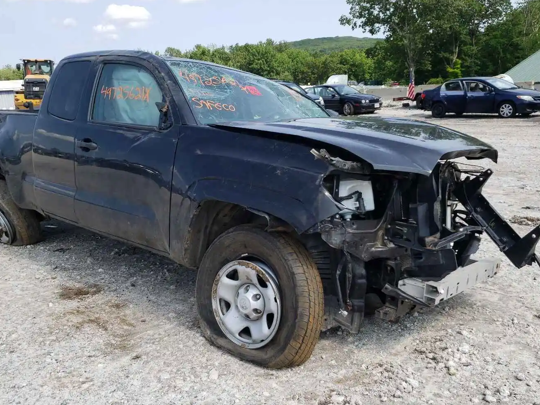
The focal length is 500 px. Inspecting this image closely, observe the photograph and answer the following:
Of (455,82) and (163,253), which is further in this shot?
(455,82)

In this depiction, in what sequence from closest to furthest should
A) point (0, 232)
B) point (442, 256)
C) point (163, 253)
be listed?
point (442, 256)
point (163, 253)
point (0, 232)

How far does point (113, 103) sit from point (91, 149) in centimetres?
40

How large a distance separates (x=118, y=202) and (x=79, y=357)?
113 cm

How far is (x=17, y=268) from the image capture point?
182 inches

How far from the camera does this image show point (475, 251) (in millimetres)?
3382

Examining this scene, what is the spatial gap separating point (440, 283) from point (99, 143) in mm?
2583

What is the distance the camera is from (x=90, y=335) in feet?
11.0

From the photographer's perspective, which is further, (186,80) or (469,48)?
(469,48)

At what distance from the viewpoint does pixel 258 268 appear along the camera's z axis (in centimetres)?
285

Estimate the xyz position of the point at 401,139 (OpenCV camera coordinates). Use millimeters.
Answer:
(748, -362, 2903)

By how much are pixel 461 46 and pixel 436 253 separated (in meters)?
52.8

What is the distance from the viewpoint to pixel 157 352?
3.13 m

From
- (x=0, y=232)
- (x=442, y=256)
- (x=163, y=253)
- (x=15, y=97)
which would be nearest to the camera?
(x=442, y=256)

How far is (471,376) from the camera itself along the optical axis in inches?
113

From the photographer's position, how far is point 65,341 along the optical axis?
3263mm

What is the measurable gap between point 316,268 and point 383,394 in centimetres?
76

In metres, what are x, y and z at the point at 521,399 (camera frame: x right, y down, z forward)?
(1.30, 1.02, 2.66)

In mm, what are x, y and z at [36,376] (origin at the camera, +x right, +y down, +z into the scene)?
(-1353, 1012, 2853)

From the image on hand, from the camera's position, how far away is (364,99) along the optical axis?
2173 centimetres

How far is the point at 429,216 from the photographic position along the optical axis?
2.84 metres

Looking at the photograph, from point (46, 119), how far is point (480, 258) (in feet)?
13.4

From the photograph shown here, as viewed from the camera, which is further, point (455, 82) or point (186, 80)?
point (455, 82)
